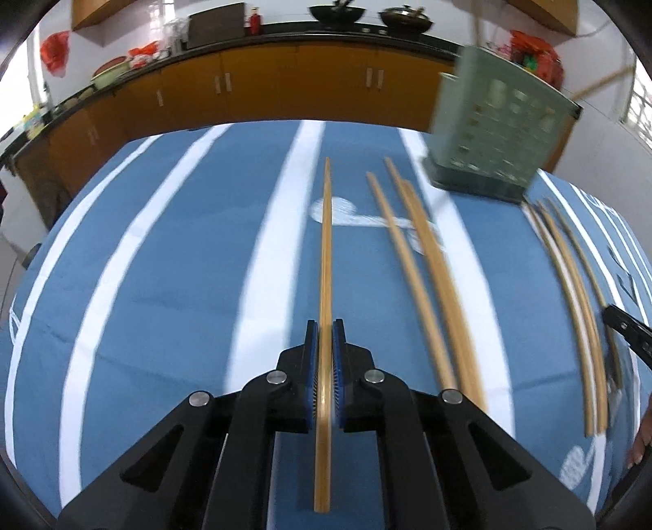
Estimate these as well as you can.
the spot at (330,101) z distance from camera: 110.2 cm
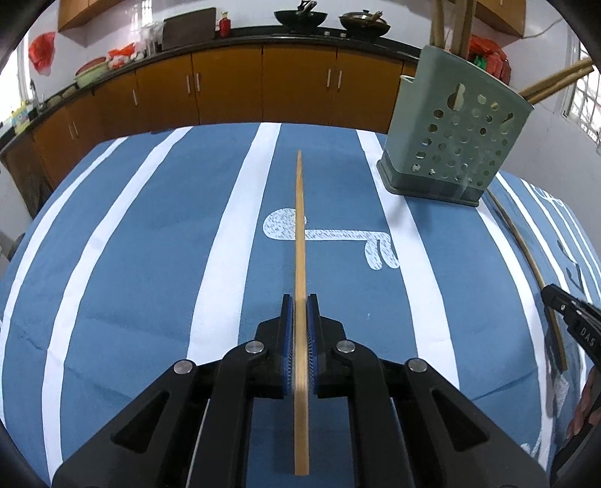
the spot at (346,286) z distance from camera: 14.3 cm
